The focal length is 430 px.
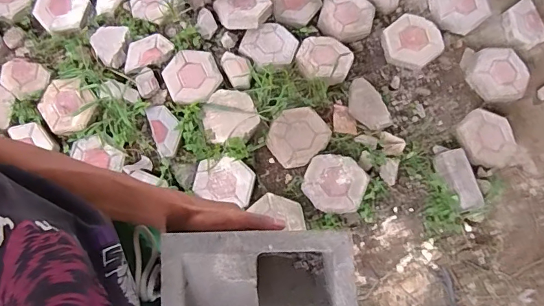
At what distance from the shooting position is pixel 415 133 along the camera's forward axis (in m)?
1.641

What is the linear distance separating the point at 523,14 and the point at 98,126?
1639mm

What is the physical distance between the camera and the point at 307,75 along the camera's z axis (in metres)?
1.570

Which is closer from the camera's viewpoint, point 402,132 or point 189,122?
point 189,122

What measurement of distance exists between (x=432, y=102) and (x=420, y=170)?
29.4 cm

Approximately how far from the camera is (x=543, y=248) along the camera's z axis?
158.4cm

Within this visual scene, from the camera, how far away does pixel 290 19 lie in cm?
166.3

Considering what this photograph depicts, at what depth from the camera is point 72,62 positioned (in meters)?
1.471

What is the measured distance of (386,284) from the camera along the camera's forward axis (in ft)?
4.845

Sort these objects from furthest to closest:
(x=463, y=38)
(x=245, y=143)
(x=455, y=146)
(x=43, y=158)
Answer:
(x=463, y=38) → (x=455, y=146) → (x=245, y=143) → (x=43, y=158)

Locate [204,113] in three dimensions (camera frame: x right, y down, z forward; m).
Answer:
(-0.245, -0.140, 1.496)

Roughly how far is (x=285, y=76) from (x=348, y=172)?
0.398 m

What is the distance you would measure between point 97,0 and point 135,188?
1361 mm

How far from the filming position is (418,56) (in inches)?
66.57

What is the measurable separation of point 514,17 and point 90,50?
1601 mm

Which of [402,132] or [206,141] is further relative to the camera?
[402,132]

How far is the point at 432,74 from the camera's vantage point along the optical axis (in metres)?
1.712

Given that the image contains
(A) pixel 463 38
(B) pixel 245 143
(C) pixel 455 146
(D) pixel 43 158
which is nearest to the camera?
(D) pixel 43 158

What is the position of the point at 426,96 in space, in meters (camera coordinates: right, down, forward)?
(0.546, -0.206, 1.693)

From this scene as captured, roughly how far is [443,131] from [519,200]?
1.106ft

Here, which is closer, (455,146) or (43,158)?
(43,158)

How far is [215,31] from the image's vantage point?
1.585 m

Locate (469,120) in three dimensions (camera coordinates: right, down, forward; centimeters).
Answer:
(67.5, -11.4, 165.7)
